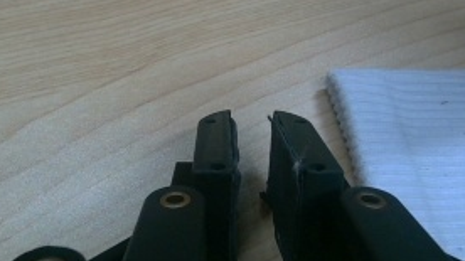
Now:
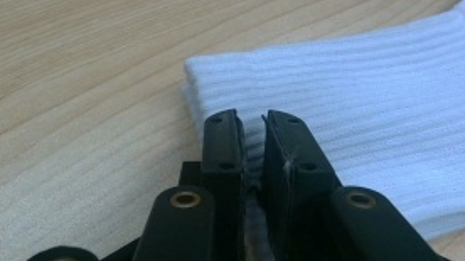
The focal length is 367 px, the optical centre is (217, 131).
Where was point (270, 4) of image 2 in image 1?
[412, 5]
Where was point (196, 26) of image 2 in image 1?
[336, 18]
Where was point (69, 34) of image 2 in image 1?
[209, 10]
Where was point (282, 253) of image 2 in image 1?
on the gripper
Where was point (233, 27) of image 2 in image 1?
[374, 24]
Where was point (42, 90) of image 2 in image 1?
[184, 63]
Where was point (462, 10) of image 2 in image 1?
out of view
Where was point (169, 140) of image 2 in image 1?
hidden
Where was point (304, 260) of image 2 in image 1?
on the gripper
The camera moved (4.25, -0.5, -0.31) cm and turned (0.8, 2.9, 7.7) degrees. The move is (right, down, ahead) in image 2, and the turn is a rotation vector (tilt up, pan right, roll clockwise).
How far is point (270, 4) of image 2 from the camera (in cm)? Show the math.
Match in image 1: (412, 5)
Lens distortion: small
Corrected for the turn = (412, 5) rotated by (-0.8, -2.9, -7.7) degrees = (370, -9)
Parallax in x = 370 - 270 = 100 px
Pixels from centre = 370 - 217 = 153 px
Depth = (focal length * move right - pixels from centre * move ahead) / parallax = (367 * 4.25 - 153 * (-0.31)) / 100 = (1559.75 - (-47.43)) / 100 = 1607.18 / 100 = 16.1 cm
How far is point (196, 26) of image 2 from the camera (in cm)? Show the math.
Match in image 1: (336, 18)
Lens distortion: small
Corrected for the turn = (336, 18) rotated by (-0.8, -2.9, -7.7) degrees = (300, 12)
Parallax in x = 300 - 196 = 104 px
Pixels from centre = 300 - 217 = 83 px
Depth = (focal length * move right - pixels from centre * move ahead) / parallax = (367 * 4.25 - 83 * (-0.31)) / 104 = (1559.75 - (-25.73)) / 104 = 1585.48 / 104 = 15.2 cm
